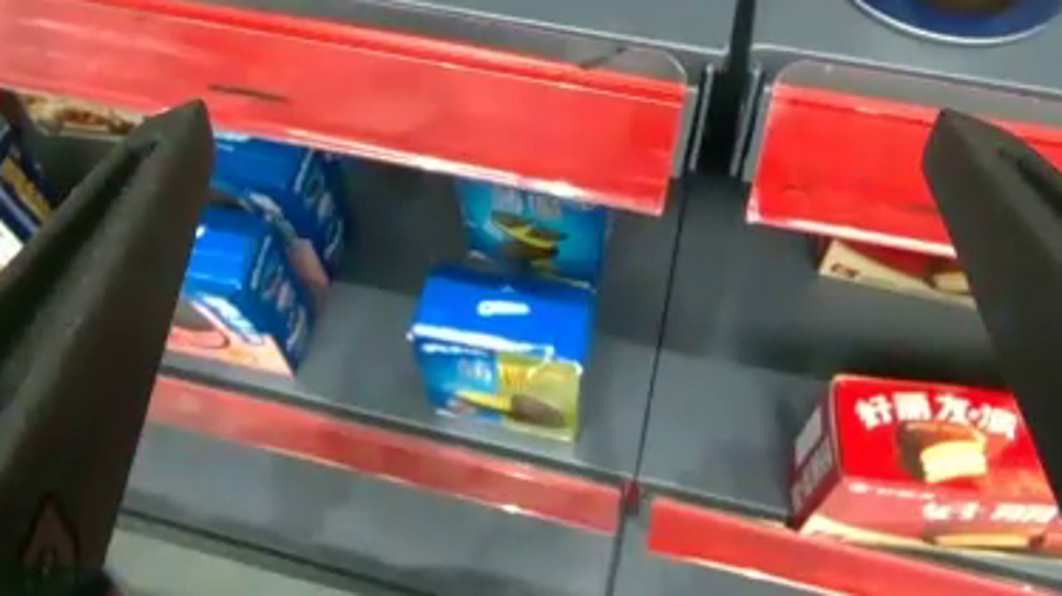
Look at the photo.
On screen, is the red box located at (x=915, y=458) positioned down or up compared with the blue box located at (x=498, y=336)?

down

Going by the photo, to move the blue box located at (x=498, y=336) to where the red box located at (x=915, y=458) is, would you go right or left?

right

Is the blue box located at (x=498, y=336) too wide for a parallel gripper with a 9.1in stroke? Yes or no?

no

